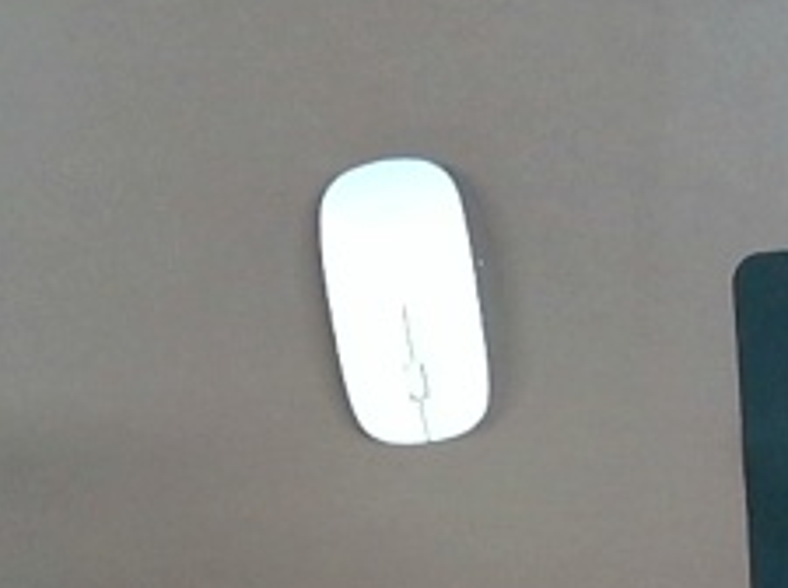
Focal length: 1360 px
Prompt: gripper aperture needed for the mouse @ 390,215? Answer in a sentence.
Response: For the mouse @ 390,215, the width is 2.3 inches.

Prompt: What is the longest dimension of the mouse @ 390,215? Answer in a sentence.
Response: The estimate for the length of the mouse @ 390,215 is 4.5 inches.

